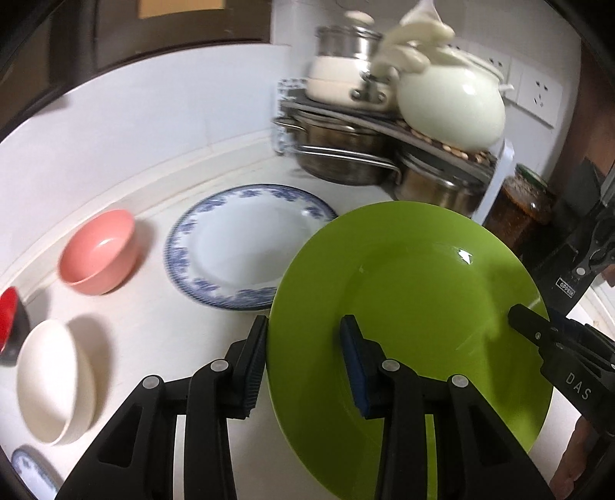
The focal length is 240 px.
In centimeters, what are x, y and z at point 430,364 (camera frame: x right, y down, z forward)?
(8.0, 6.7, 12.6)

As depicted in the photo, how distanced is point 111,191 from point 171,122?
143 millimetres

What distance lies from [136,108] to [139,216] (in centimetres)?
17.5

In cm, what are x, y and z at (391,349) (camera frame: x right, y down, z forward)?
(5.3, 5.4, 13.1)

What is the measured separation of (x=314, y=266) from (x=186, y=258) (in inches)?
7.61

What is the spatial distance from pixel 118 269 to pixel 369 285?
9.60 inches

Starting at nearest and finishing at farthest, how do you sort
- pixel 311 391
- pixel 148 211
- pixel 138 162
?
pixel 311 391, pixel 138 162, pixel 148 211

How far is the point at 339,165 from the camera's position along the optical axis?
1.154ft

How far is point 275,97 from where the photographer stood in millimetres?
352

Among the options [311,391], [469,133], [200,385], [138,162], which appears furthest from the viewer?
[138,162]

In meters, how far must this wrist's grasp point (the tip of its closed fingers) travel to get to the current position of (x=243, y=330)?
0.10

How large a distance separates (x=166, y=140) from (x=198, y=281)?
0.24 m

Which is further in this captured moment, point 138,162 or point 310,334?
point 138,162

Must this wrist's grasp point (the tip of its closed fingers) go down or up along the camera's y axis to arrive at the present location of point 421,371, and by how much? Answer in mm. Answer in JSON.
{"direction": "down", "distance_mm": 34}

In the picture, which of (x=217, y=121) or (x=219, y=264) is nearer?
(x=219, y=264)

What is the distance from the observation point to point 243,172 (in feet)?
1.37

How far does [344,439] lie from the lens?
88mm

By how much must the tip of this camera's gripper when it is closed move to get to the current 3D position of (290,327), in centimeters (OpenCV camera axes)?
(-0.7, -0.2, -1.7)

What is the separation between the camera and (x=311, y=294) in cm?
12.8

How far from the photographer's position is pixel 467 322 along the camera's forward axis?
0.465 feet

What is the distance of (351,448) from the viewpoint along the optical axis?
8.6 centimetres

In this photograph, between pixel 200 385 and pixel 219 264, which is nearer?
pixel 200 385

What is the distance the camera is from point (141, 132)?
0.25m

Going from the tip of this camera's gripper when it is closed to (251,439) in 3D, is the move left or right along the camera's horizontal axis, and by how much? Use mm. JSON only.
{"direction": "left", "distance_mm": 42}

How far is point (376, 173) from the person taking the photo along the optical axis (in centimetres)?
36.0

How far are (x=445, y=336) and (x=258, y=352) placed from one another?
0.414ft

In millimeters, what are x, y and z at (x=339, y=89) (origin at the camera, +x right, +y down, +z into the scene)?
(51, -253, 279)
